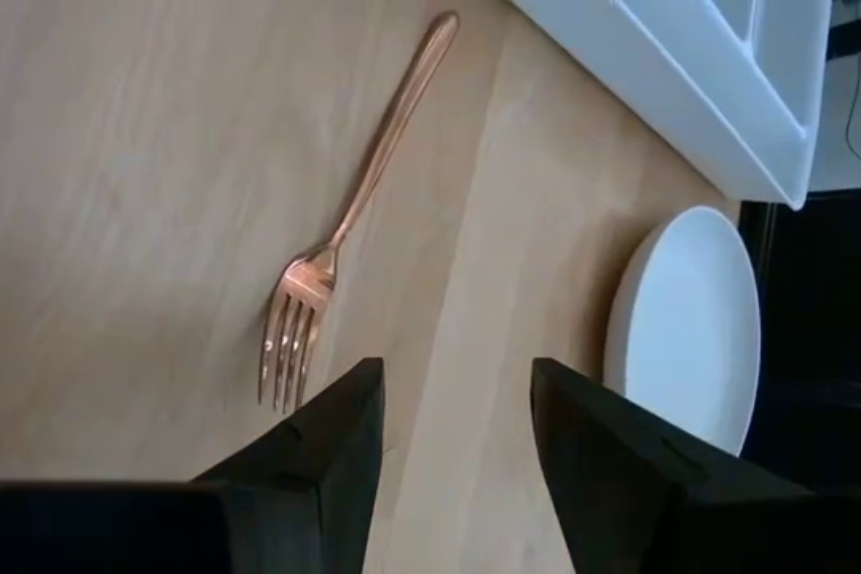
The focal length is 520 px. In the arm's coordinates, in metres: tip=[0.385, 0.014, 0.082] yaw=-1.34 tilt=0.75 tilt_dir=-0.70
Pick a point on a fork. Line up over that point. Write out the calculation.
Fork: pixel (308, 279)
Where the gripper would land: (287, 354)
Error right in the picture ≈ 0.006 m
Error up in the picture ≈ 0.026 m
Picture right, in the arm's axes = (cos(yaw), sin(yaw)) = (cos(-1.34), sin(-1.34)) = (0.229, -0.973)
Picture up, in the arm's axes = (-sin(yaw), cos(yaw)) = (0.973, 0.229)
Move = error right × picture right + error up × picture up = 0.006 × (0.229, -0.973) + 0.026 × (0.973, 0.229) = (0.027, 0.000) m
Target = tip + move = (0.385, 0.014) + (0.027, 0.000) = (0.412, 0.014) m
Distance to move = √(0.027² + 0.000²) = 0.027 m
Lined up already (within 0.02 m)? 0.027 ≥ 0.02, so no
